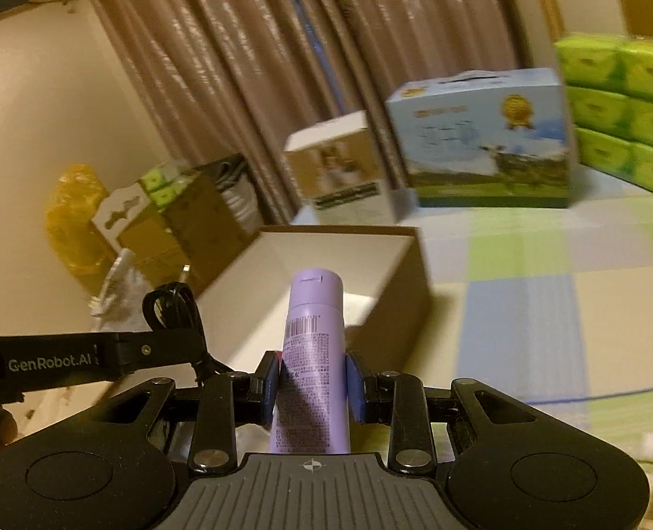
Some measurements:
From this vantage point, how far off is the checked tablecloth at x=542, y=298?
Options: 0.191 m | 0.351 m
0.351 m
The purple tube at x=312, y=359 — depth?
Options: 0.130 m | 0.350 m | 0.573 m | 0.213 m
0.130 m
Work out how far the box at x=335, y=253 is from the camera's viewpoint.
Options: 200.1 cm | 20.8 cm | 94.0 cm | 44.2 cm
44.2 cm
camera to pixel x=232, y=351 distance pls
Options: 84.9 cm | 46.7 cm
46.7 cm
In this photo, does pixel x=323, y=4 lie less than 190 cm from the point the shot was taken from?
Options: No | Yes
Yes
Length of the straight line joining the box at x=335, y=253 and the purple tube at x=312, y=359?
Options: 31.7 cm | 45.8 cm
31.7 cm
